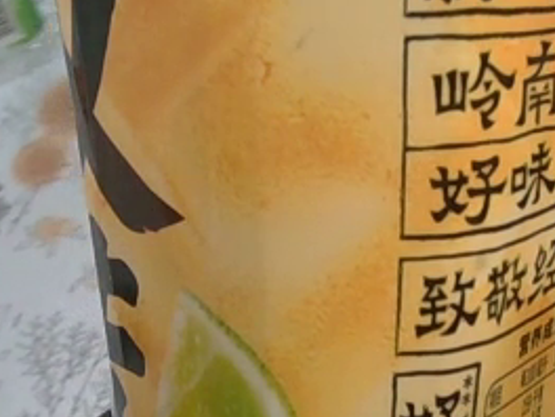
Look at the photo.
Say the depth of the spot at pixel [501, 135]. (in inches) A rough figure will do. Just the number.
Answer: 3
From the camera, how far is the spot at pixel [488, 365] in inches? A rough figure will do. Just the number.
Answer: 3
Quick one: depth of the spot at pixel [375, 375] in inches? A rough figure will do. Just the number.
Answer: 3
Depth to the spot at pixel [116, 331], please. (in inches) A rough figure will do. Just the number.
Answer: 3
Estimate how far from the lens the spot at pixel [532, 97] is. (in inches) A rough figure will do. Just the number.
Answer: 3
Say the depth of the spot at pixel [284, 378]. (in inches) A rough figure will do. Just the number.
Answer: 3
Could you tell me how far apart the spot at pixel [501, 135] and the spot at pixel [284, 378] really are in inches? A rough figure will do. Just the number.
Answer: 1
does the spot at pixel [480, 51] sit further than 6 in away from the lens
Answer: no
